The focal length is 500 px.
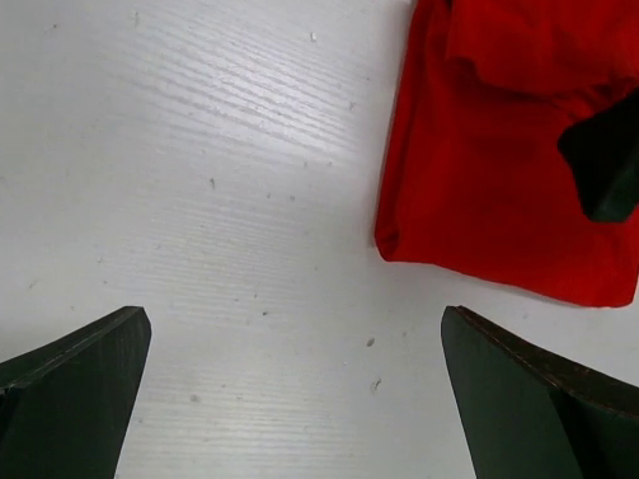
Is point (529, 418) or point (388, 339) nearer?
point (529, 418)

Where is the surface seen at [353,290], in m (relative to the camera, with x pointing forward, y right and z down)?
(0.286, 0.020, 0.029)

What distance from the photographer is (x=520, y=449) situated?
0.096m

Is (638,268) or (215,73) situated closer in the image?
(215,73)

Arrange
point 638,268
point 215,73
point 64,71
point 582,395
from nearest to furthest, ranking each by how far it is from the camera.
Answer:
point 582,395 < point 64,71 < point 215,73 < point 638,268

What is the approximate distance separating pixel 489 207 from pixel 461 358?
0.200m

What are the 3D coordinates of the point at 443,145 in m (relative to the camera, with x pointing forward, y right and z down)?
(0.293, 0.072, -0.054)

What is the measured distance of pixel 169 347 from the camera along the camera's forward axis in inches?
9.50

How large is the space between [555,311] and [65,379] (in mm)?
349

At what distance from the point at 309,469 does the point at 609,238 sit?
267 millimetres

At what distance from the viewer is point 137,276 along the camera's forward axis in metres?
0.232

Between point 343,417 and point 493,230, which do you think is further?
point 493,230

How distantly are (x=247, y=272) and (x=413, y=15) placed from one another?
172mm

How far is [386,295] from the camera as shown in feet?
0.972

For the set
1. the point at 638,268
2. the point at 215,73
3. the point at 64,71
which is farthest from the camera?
the point at 638,268

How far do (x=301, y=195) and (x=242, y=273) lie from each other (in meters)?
0.053

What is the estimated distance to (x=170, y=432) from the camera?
244 mm

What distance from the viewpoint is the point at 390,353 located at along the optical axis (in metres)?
0.301

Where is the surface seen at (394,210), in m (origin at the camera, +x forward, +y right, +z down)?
(0.282, 0.042, -0.016)

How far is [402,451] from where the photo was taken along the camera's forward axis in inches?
12.23

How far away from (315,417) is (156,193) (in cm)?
15.2

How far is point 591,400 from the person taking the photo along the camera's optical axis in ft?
0.250

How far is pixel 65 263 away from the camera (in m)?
0.218
